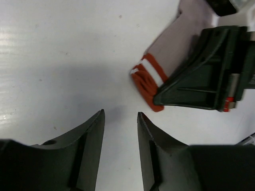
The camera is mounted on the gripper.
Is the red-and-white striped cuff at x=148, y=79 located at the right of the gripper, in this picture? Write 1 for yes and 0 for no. 1
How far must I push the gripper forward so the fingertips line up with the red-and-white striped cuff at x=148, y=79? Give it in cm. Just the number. 6
